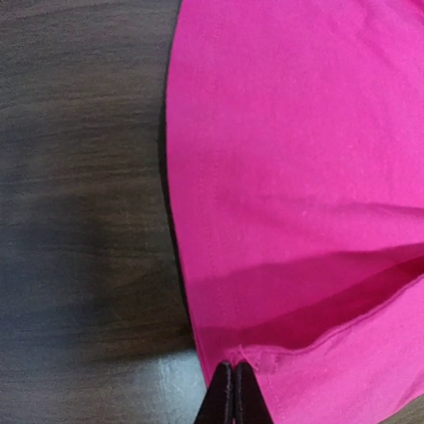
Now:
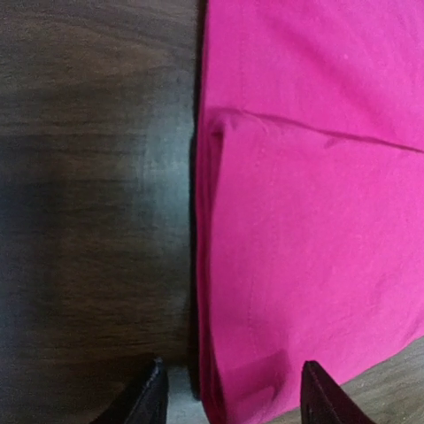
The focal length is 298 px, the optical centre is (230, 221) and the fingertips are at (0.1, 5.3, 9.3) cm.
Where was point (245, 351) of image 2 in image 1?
out of view
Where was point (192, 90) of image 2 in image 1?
[180, 294]
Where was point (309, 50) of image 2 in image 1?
[269, 219]
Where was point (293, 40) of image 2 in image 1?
[253, 213]
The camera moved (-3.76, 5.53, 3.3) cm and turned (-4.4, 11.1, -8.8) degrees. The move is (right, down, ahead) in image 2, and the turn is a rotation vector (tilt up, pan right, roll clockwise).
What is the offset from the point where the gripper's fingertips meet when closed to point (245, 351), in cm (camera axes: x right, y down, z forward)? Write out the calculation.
Same point in image 1: out of view, so can't triangulate
Depth by eye ≈ 10.4 cm
Right of the camera ≈ 0.5 cm
Down from the camera ≈ 4.9 cm
From the fingertips = (right, down, depth) − fingertips = (0.5, 4.9, 10.4) − (0.1, 5.3, 9.3) = (0.4, -0.4, 1.1) cm
Is that point where the fingertips would close? maybe
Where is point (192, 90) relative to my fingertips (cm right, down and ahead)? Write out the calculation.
Same point in image 1: (180, 294)
Lens distortion: noticeable, but triangulation still works here
Without the rotation = (180, 294) rotated by (4.4, -11.1, 8.8) degrees = (110, 260)
Shift in y = 260 − 90 = 170 px
Pixels from centre = 260 − 221 = 39 px
Depth = (focal length × move down − pixels from centre × move ahead) / shift = (298 × 5.53 − 39 × 3.3) / 170 = (1647.94 − 128.7) / 170 = 1519.24 / 170 = 8.9 cm
Right of the camera ≈ -1.2 cm
Down from the camera ≈ -4.2 cm
From the fingertips = (right, down, depth) − fingertips = (-1.2, -4.2, 8.9) − (0.1, 5.3, 9.3) = (-1.3, -9.5, -0.4) cm
Is that point where the fingertips would close? no
